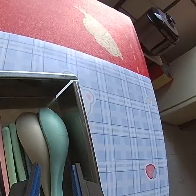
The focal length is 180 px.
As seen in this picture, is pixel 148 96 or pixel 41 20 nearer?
pixel 41 20

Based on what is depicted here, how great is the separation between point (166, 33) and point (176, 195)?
4.704 feet

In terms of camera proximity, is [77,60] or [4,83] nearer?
[4,83]

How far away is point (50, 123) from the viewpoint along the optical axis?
166mm

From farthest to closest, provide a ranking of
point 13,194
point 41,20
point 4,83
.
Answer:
point 41,20 > point 4,83 > point 13,194

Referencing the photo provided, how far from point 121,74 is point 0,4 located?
0.23 m

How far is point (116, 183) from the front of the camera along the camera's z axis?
0.699ft

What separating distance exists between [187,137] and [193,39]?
3.724 ft

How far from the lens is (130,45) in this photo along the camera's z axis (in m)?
0.39

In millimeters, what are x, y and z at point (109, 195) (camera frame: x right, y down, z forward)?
(20, 119, 200)

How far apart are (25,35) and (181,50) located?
178.4 cm

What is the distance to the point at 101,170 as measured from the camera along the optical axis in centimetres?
20.7

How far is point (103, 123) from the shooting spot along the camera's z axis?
24.0 centimetres

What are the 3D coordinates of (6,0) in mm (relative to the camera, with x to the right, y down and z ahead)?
(-137, -169, 236)

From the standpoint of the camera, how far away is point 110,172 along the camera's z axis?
215 mm

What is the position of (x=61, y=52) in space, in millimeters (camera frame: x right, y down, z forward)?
(-51, -66, 249)

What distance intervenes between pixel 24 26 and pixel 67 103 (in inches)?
5.47

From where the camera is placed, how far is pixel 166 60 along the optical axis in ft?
5.46

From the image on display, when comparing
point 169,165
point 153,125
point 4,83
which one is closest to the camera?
point 4,83

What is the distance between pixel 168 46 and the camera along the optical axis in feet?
3.39

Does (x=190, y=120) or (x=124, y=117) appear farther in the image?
(x=190, y=120)

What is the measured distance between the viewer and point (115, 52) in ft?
1.10

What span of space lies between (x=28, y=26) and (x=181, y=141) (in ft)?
6.61
